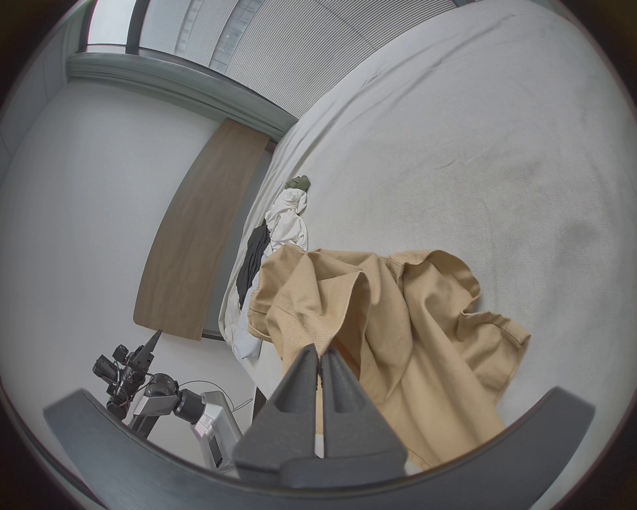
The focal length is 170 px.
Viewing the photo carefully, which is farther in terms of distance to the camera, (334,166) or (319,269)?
(334,166)

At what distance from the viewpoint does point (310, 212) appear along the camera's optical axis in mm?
435

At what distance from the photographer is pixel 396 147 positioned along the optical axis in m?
0.255

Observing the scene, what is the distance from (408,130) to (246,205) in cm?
107.1

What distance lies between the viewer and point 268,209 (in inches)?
28.51

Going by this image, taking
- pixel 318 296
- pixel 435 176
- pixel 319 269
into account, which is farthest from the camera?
pixel 435 176

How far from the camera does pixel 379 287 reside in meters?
0.141

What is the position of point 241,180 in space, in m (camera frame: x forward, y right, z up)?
(1.039, -0.509, 0.502)

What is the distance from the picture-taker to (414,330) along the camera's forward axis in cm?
13.8

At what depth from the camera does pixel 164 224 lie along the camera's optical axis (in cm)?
74.4

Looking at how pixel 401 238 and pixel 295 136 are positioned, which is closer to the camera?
pixel 401 238

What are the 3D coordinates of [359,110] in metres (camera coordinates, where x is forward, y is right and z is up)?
(0.398, 0.120, 0.419)

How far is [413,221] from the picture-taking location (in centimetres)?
20.3

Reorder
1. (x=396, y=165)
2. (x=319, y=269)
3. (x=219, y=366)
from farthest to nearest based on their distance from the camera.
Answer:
(x=219, y=366), (x=396, y=165), (x=319, y=269)

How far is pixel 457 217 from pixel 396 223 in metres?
0.082

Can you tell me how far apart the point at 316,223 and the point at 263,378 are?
409 mm

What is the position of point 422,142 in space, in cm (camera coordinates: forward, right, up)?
(21.5, 16.5, 17.8)

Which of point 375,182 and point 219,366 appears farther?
point 219,366

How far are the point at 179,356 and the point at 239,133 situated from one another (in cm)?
155.5

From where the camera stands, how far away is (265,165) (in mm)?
1245

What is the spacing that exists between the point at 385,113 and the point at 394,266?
36.7 centimetres

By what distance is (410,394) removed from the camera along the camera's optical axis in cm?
12.0

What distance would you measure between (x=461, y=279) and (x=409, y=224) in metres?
0.097
